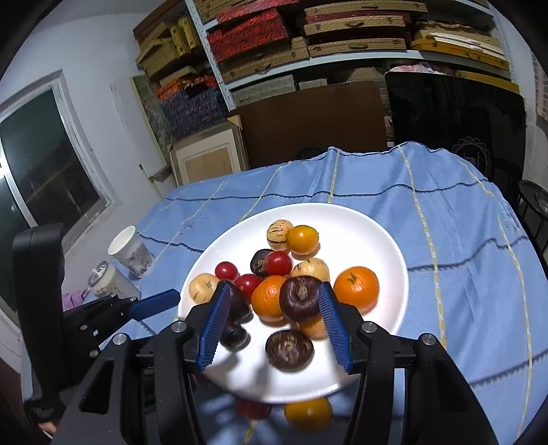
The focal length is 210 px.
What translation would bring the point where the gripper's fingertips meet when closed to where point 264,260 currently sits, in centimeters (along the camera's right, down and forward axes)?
(-1.4, -0.4, 12.1)

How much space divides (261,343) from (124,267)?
393 millimetres

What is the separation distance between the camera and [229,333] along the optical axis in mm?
184

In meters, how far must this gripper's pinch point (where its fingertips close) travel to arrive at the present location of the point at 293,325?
0.092

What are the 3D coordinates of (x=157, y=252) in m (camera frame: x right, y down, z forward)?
(-0.251, 0.040, 0.397)

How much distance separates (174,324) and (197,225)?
0.377 metres

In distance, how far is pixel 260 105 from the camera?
105.6 centimetres

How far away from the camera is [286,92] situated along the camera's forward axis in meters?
1.011

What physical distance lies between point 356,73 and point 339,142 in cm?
43.6

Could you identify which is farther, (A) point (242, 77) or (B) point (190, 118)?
(B) point (190, 118)

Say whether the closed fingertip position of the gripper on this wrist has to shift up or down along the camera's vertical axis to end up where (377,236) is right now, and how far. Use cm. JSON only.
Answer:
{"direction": "up", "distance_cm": 3.3}

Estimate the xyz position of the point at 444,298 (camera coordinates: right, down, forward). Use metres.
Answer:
(0.177, 0.069, 0.161)

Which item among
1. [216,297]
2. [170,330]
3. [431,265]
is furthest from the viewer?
[431,265]

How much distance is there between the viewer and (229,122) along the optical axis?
3.731 feet

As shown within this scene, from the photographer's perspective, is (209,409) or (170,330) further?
(209,409)

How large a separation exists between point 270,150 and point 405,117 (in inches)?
31.47

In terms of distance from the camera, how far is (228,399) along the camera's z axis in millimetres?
156

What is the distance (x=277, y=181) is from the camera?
0.455 meters

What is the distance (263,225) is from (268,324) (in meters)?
0.150

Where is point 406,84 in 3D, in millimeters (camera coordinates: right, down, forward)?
(623, -707, 666)

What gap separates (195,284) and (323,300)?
167mm

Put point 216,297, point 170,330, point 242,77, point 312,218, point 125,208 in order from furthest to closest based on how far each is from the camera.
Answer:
1. point 125,208
2. point 242,77
3. point 312,218
4. point 216,297
5. point 170,330

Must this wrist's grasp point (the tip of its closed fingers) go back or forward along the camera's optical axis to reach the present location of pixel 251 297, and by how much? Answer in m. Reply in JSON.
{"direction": "forward", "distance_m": 0.072}

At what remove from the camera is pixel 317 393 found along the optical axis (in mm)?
119

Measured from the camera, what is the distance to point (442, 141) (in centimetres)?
75.1

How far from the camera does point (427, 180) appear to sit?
30.9 cm
